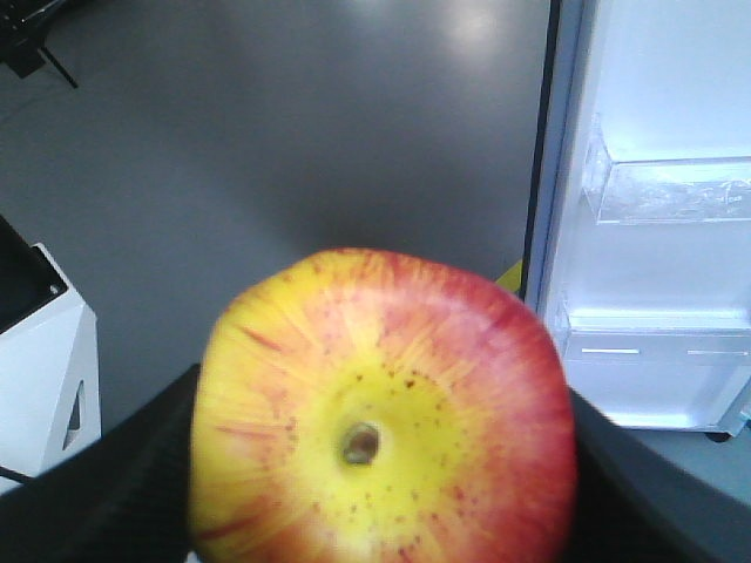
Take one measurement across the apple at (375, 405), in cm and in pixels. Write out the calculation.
True size: about 6.0 cm
Opposite edges: (195, 405), (569, 405)
Apparent size = 569 - 195 = 374 px
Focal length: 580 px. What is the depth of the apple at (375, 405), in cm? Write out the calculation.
Depth = focal length * true size / apparent size = 580 * 6.0 / 374 = 9.3 cm
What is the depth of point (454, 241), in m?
1.564
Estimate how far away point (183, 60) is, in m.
2.414
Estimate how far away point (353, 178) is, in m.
1.785
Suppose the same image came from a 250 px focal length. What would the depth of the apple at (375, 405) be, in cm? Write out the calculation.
Depth = focal length * true size / apparent size = 250 * 6.0 / 374 = 4.0 cm
